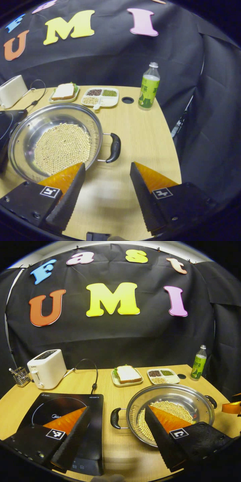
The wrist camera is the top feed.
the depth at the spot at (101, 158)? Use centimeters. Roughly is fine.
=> 26 cm
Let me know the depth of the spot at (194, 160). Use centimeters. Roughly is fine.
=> 61 cm
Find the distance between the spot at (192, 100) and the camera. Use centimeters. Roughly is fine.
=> 67 cm
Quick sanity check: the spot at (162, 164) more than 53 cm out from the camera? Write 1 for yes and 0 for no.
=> 0
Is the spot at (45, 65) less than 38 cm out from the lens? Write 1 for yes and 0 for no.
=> 0
